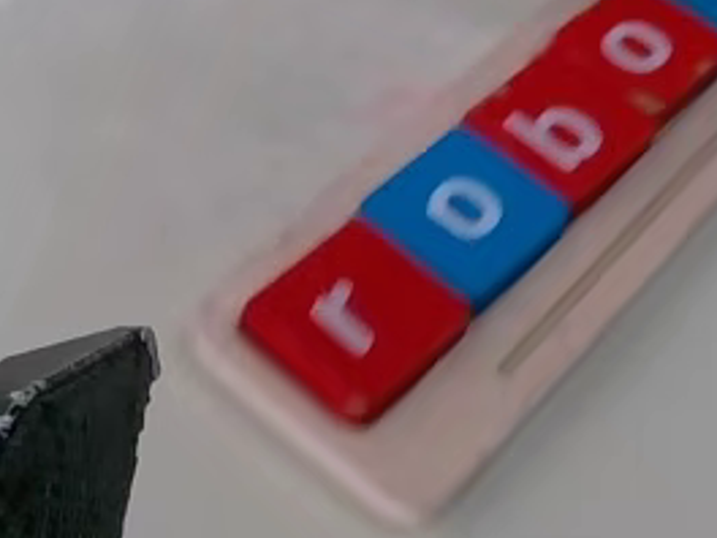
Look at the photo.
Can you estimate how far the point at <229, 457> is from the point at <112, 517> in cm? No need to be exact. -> ~10 cm
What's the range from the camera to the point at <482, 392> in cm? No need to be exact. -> ~19 cm
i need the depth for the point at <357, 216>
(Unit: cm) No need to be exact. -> ~21 cm
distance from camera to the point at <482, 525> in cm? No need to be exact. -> ~18 cm
